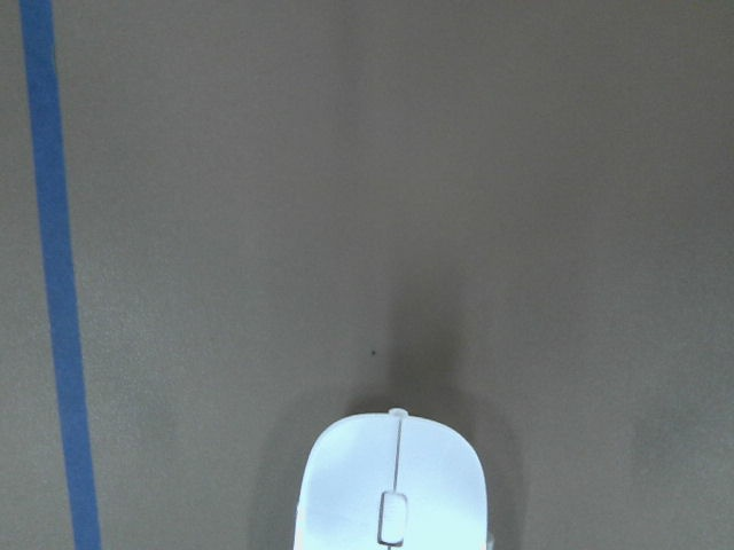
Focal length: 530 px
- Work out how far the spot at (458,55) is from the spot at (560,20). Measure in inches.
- 1.2 in.
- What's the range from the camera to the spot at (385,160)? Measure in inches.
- 6.6 in.
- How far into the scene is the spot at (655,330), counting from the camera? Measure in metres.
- 0.171 m.
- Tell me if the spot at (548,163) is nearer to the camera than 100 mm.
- No.
